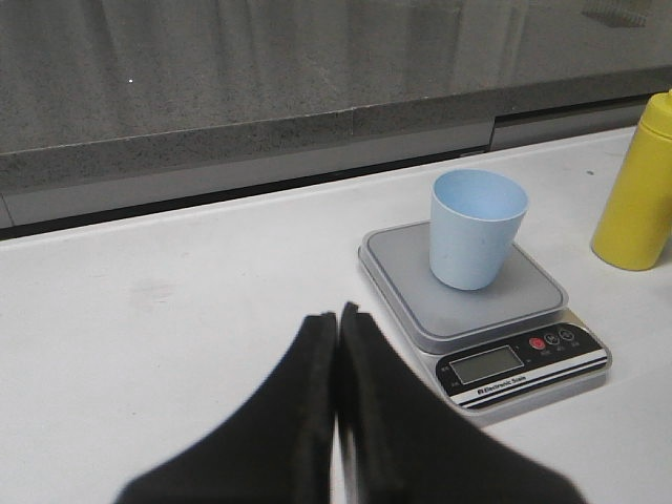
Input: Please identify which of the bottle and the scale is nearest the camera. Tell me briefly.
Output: Should be the scale.
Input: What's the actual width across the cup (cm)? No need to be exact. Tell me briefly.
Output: About 7cm across.
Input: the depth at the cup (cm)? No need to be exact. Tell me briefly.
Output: Depth: 44cm.
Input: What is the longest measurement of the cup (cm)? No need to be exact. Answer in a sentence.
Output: It measures roughly 10cm.
